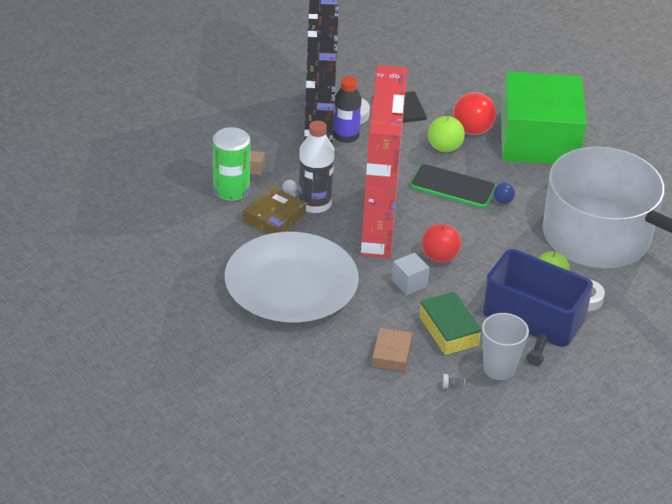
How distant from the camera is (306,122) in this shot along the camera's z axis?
300.7cm

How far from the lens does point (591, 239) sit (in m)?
2.820

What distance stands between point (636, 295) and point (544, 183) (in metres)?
0.322

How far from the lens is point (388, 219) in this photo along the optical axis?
9.180 ft

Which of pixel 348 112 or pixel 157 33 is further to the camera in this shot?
pixel 157 33

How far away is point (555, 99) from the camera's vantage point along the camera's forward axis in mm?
3059

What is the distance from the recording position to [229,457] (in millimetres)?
2502

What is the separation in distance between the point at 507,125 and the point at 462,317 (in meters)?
0.479

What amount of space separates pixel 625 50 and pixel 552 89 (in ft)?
1.162

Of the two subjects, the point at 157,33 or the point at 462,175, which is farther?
the point at 157,33

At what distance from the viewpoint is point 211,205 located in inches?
115.90

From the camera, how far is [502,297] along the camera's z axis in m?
2.713

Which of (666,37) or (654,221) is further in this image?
(666,37)

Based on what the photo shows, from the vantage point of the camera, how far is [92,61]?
326.0 cm

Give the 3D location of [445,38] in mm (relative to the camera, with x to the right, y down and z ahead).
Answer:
(225, -439, 3371)

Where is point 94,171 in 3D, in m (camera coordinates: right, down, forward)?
(-0.442, -0.148, 3.003)

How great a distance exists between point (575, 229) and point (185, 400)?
742 mm
